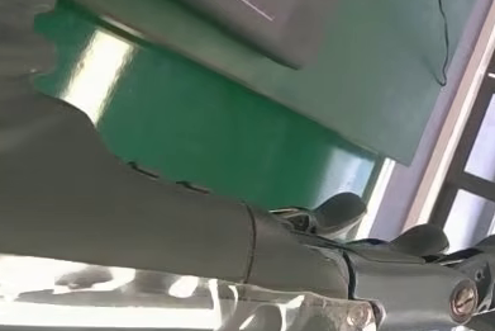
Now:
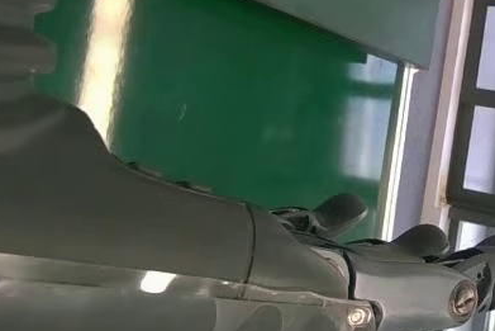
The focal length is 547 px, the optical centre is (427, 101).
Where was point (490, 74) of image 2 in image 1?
[481, 159]
